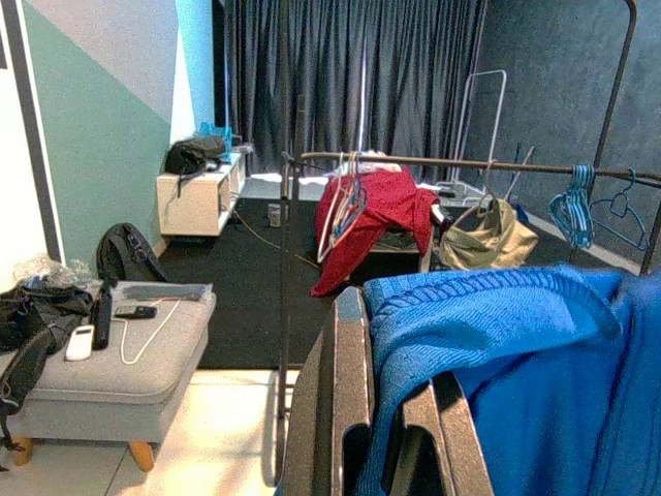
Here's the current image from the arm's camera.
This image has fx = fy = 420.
Prompt: Need depth of the blue fabric located at (496, 342) from the camera. No need to be exact.
Response: 8 cm

Prompt: Taking the spot at (440, 338) as the reference, how far behind it is the spot at (119, 259) in depth? No need to be exact.
Response: 147 cm

Prompt: What distance is the spot at (105, 481) from the camera at? No need to be exact.
Response: 101 cm

Prompt: Would you say the spot at (332, 347) lies more than 5 cm from where the camera is?
Response: yes

Prompt: Guess how far the spot at (387, 372) is from the lens. No need to be exact.
Response: 7 cm

Prompt: between the spot at (382, 377) and the spot at (63, 378) which is further from camera
Response: the spot at (63, 378)

Prompt: How far apart, point to point, are the blue fabric located at (496, 342) and the spot at (63, 378)? No need to be exact.
Response: 105 cm

